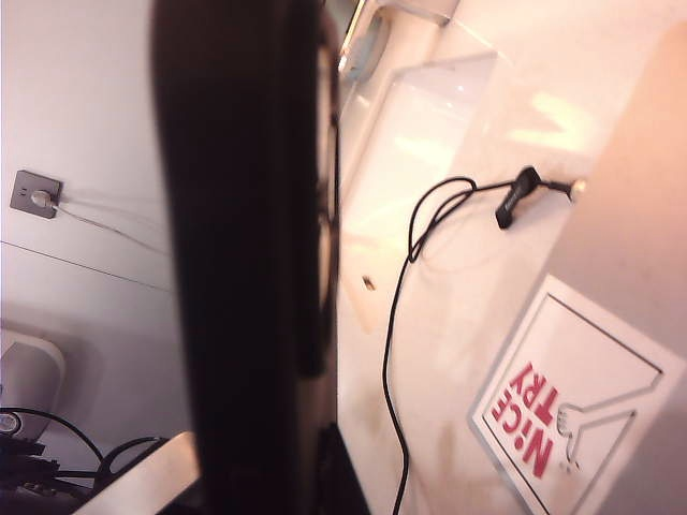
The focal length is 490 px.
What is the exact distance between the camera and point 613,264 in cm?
21.6

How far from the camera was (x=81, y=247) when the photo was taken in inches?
42.89

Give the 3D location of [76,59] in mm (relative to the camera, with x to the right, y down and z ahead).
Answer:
(-535, -385, 960)

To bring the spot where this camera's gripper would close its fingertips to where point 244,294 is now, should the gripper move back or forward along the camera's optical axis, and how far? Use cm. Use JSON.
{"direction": "back", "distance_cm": 3.5}

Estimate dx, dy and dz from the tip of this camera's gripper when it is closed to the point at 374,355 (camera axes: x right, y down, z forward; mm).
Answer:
(34, 64, 398)

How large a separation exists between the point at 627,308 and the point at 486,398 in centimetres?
9.6

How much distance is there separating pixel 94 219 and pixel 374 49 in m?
0.693

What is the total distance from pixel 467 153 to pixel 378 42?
0.574m

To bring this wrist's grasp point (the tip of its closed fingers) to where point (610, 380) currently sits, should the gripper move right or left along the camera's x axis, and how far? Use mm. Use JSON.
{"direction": "right", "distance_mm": 114}

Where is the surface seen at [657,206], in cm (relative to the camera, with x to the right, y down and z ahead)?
(12.8, -2.1, 20.4)

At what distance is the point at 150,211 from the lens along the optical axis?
1.081m

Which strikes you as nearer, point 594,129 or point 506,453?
point 506,453

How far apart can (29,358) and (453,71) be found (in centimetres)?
107.3

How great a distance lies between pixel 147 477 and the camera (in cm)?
16.7

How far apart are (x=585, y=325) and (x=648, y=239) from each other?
4.5 centimetres

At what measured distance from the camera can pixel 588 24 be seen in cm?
33.0

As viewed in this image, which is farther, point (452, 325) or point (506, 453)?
point (452, 325)

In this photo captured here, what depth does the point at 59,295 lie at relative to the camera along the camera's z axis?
3.663ft

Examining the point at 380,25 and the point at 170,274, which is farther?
the point at 170,274

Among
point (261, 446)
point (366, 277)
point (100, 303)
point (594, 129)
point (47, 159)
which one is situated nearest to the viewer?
point (261, 446)

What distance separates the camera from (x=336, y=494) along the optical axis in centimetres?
7.9

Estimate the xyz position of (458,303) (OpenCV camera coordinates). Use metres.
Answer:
(0.083, 0.036, 0.371)

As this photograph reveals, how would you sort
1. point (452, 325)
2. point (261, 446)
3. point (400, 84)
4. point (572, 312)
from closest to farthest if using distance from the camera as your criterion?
point (261, 446), point (572, 312), point (452, 325), point (400, 84)

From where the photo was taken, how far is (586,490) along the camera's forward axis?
0.192 m

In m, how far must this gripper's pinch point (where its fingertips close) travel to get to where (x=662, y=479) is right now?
0.140

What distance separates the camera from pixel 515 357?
257 mm
